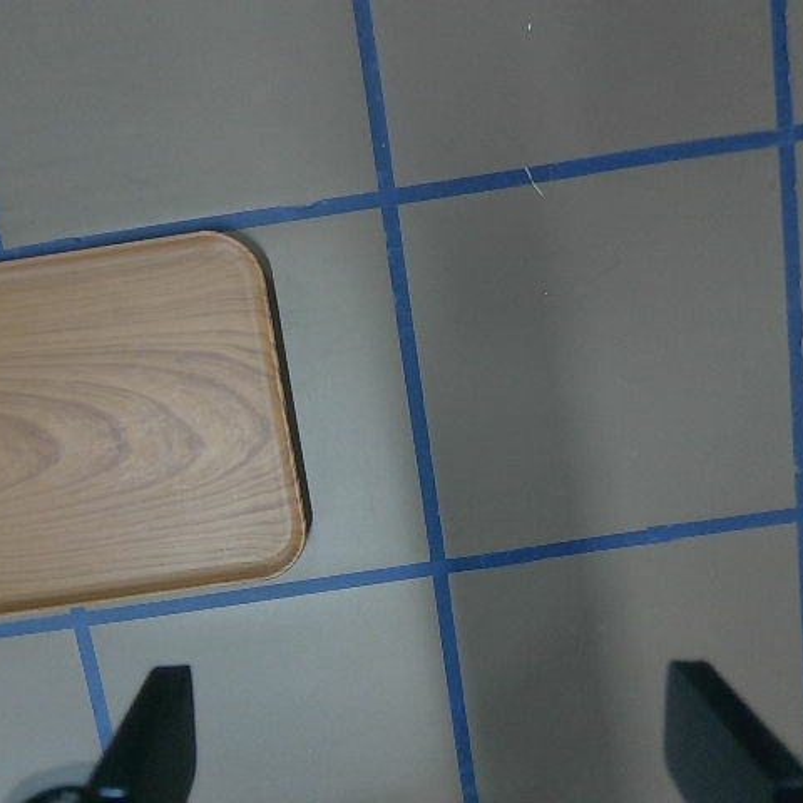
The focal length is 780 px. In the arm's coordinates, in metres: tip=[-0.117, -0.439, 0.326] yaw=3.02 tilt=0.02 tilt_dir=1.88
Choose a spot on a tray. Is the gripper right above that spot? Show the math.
Tray: at (56, 430)
Going straight down, the gripper lands at: (382, 424)
Gap right in the image ~ -0.208 m
Gap up in the image ~ 0.000 m
Image right, in the arm's axes = (cos(yaw), sin(yaw)) = (cos(3.02), sin(3.02)) = (-0.993, 0.121)
Image up, in the arm's axes = (-sin(yaw), cos(yaw)) = (-0.121, -0.993)
Move = gap right * image right + gap up * image up = -0.208 * (-0.993, 0.121) + 0.000 * (-0.121, -0.993) = (0.207, -0.025) m
Target = tip + move = (-0.117, -0.439) + (0.207, -0.025) = (0.090, -0.464) m
Distance to move = sqrt(0.207**2 + (-0.025)**2) = 0.209 m
Lined up (within 0.02 m)? 0.209 >= 0.02, so no
